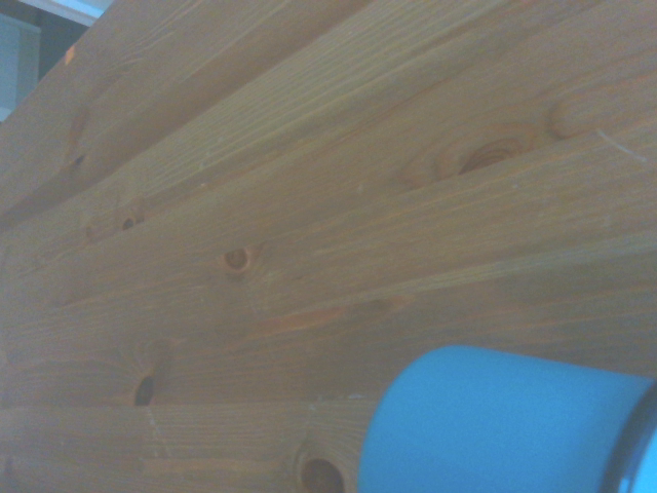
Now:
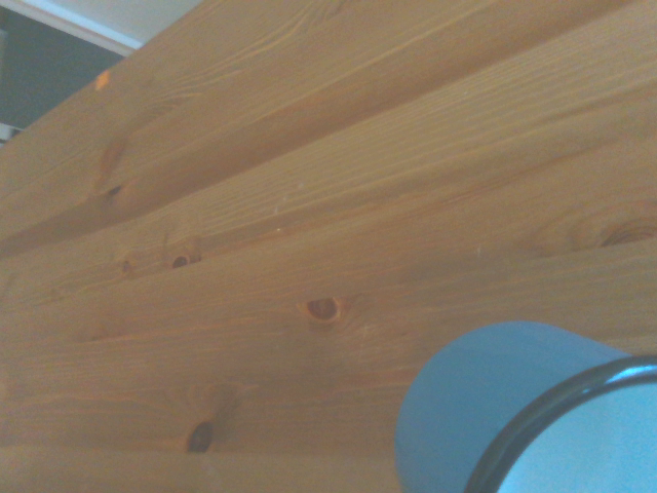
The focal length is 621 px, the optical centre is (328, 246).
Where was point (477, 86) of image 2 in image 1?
[359, 20]
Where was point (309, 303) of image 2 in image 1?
[226, 254]
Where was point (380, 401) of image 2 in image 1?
[281, 346]
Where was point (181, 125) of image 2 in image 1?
[128, 90]
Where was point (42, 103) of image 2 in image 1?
hidden
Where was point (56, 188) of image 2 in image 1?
[38, 163]
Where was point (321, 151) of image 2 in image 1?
[235, 102]
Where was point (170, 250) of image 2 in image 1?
[121, 213]
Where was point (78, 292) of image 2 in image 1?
[54, 260]
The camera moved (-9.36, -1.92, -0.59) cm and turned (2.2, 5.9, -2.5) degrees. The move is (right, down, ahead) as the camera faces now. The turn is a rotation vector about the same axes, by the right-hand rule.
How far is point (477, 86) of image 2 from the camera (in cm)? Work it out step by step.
Match in image 1: (359, 20)
Lens distortion: small
Corrected for the turn = (359, 20) rotated by (-2.2, -5.9, 2.5) degrees = (304, 47)
Shift in x = 304 - 477 = -173 px
Pixels from centre = 304 - 328 = -24 px
Depth = (focal length * move right - pixels from centre * move ahead) / shift = (621 * (-9.36) - (-24) * (-0.59)) / (-173) = (-5812.56 - 14.16) / (-173) = -5826.72 / (-173) = 33.7 cm
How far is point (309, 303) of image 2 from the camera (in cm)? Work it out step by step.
Match in image 1: (226, 254)
Lens distortion: small
Corrected for the turn = (226, 254) rotated by (-2.2, -5.9, 2.5) degrees = (158, 272)
Shift in x = 158 - 309 = -151 px
Pixels from centre = 158 - 328 = -170 px
Depth = (focal length * move right - pixels from centre * move ahead) / shift = (621 * (-9.36) - (-170) * (-0.59)) / (-151) = (-5812.56 - 100.3) / (-151) = -5912.86 / (-151) = 39.2 cm
